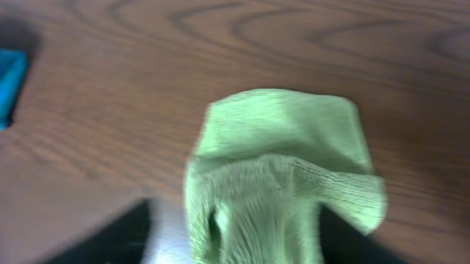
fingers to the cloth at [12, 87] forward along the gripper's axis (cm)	26.1
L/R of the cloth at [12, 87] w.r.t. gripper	left
